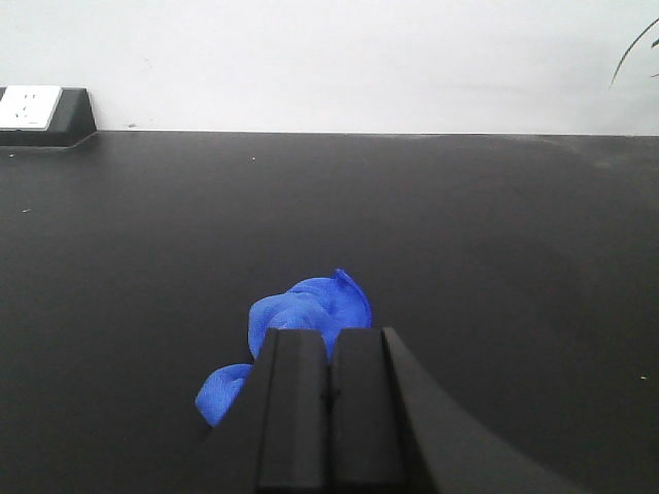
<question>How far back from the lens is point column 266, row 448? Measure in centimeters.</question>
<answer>7.6 cm</answer>
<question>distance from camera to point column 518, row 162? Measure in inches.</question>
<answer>28.2 in</answer>
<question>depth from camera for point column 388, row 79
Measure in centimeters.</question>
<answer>80.1 cm</answer>
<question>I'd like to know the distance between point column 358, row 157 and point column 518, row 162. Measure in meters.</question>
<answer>0.224 m</answer>
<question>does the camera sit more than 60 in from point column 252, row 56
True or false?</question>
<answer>false</answer>
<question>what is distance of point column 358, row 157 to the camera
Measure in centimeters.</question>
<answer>73.3 cm</answer>
